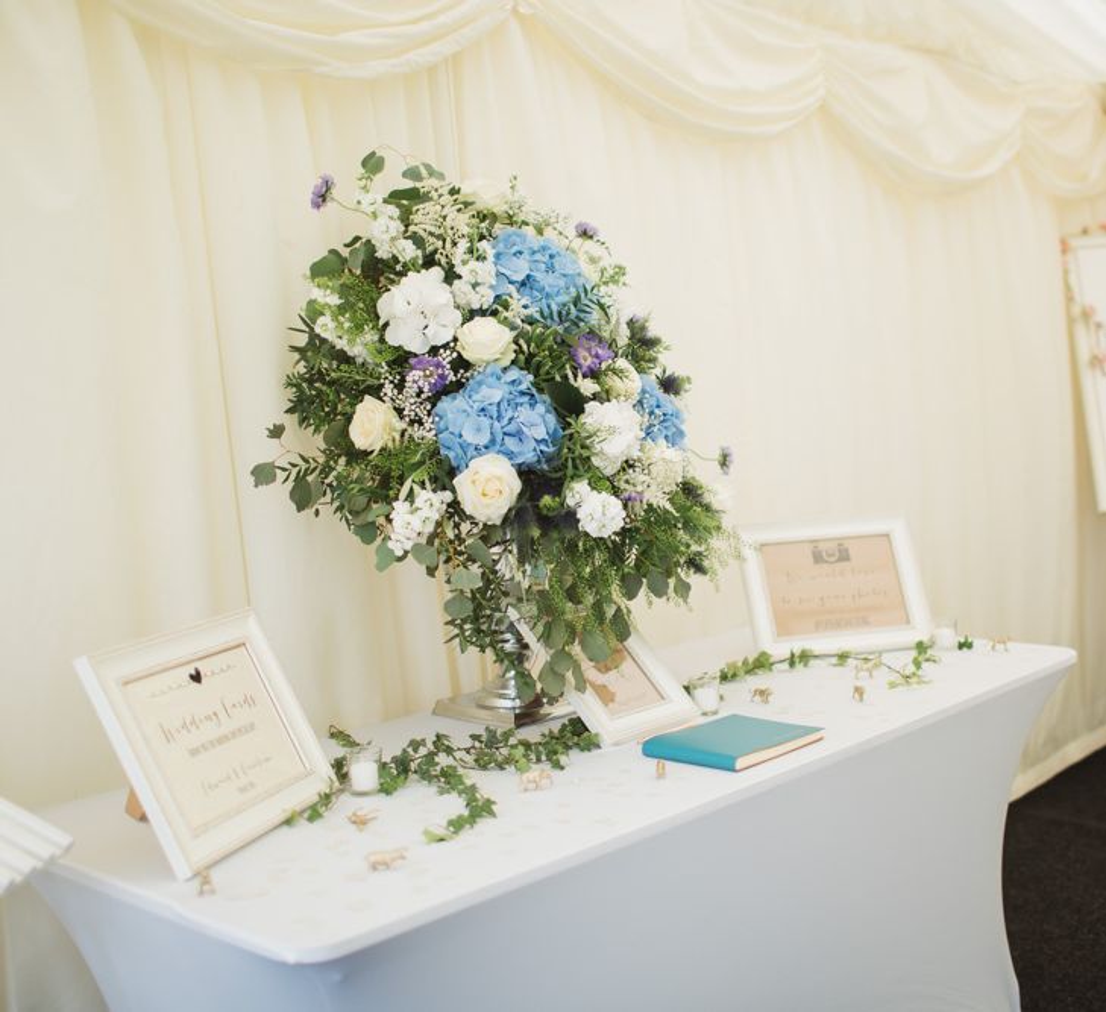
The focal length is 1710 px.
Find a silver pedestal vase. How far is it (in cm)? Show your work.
Pixel: (504, 691)
Opposite edges: (472, 721), (528, 665)
Apparent size = √((528 - 472)² + (721 - 665)²) = 79 px
Physical size ≈ 12.4 cm
Distance from the camera = focal length × physical size / apparent size = 1710 × 12.4 / 79 = 268.4 cm
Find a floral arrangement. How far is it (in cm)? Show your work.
Pixel: (493, 416)
Opposite edges: (329, 179), (630, 630)
Apparent size = √((630 - 329)² + (630 - 179)²) = 542 px
Physical size ≈ 77.4 cm
Distance from the camera = focal length × physical size / apparent size = 1710 × 77.4 / 542 = 244.2 cm
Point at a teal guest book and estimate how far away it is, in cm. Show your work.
Pixel: (732, 742)
Opposite edges: (642, 748), (821, 735)
Apparent size = √((821 - 642)² + (748 - 735)²) = 179 px
Physical size ≈ 24.9 cm
Distance from the camera = focal length × physical size / apparent size = 1710 × 24.9 / 179 = 237.9 cm
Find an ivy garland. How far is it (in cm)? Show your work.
Pixel: (452, 762)
Opposite edges: (289, 820), (598, 744)
Apparent size = √((598 - 289)² + (820 - 744)²) = 318 px
Physical size ≈ 44.8 cm
Distance from the camera = focal length × physical size / apparent size = 1710 × 44.8 / 318 = 240.9 cm
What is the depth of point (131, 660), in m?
2.098
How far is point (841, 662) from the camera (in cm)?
292.4
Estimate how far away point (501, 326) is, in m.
2.396
